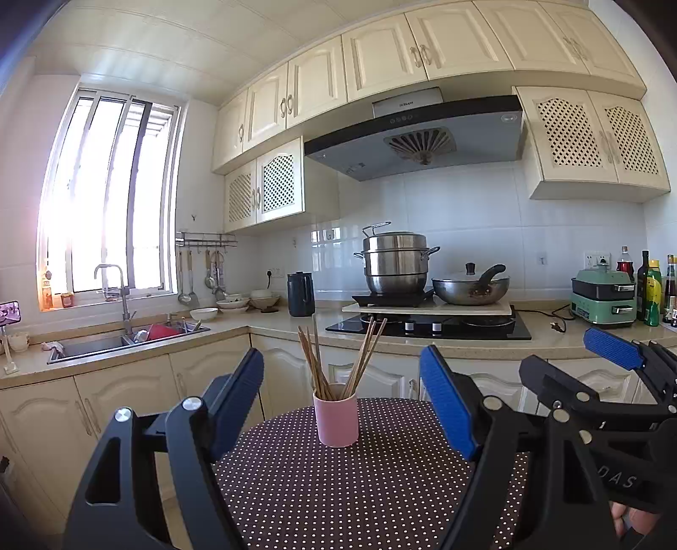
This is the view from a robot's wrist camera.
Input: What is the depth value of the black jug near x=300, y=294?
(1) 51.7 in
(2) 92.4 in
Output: 1
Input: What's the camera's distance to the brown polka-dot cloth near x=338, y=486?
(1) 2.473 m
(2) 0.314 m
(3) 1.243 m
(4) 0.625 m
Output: 2
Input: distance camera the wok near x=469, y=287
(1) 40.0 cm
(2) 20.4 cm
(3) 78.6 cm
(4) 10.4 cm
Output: 3
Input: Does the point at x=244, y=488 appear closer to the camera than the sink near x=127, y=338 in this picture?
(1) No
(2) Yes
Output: 2
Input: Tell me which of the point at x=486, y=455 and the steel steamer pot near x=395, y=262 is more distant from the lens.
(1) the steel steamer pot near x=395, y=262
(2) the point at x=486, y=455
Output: 1
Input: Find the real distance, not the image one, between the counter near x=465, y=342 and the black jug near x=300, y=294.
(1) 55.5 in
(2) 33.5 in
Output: 2
